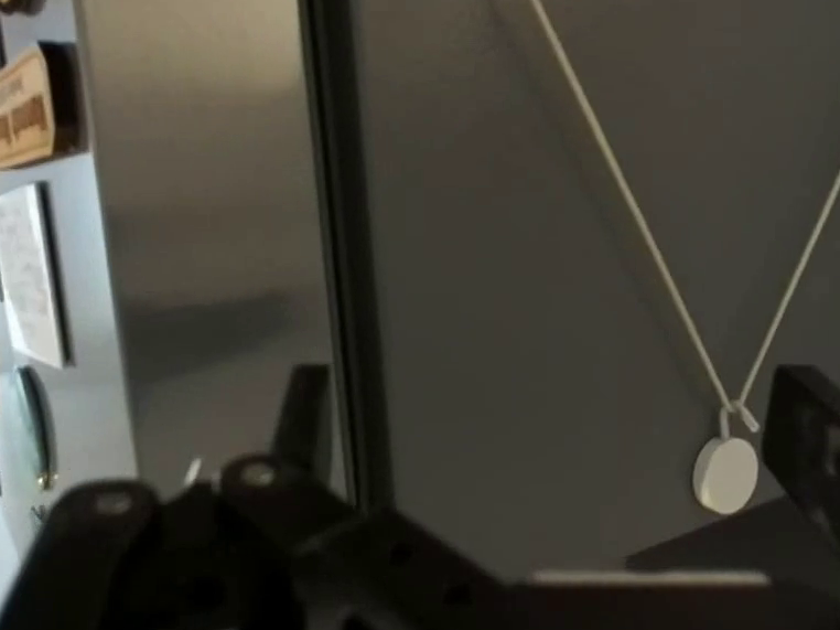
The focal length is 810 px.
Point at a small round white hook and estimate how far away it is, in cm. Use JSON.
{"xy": [724, 474], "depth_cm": 34.1}
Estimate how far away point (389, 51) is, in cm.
26.2
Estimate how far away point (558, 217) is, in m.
0.30
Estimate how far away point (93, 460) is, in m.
0.26
